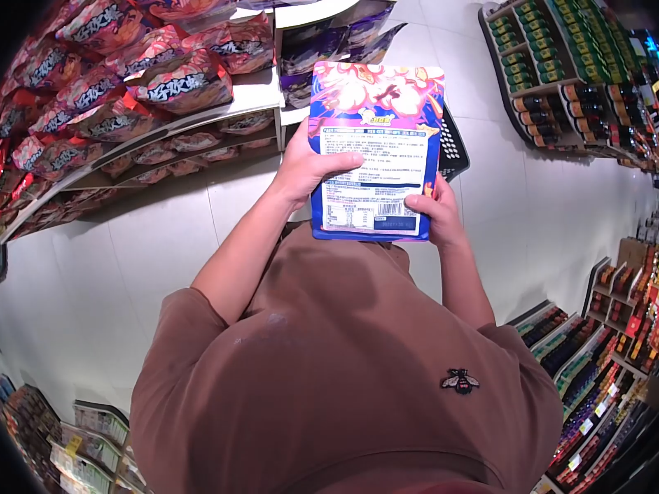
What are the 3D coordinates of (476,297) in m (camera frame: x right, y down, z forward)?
(0.247, 0.085, 0.370)

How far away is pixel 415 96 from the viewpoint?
259mm

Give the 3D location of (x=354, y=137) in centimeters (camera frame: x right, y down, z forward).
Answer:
(2.9, -13.9, 29.9)

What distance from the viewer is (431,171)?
312 millimetres

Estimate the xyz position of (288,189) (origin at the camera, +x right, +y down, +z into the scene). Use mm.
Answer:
(-51, -70, 305)

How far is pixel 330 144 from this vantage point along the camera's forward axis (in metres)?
0.312

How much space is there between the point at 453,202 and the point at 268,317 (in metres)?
0.306

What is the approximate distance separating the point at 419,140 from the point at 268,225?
0.739 feet

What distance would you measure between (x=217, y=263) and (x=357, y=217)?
208 millimetres

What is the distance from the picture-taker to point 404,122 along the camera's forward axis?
0.275 metres

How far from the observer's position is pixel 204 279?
0.332m

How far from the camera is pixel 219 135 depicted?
2.383ft

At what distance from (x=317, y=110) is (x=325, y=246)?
7.61 inches

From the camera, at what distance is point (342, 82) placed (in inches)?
11.39

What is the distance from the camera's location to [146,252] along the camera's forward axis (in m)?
1.249

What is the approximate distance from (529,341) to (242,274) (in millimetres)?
2982

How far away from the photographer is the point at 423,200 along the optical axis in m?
0.323
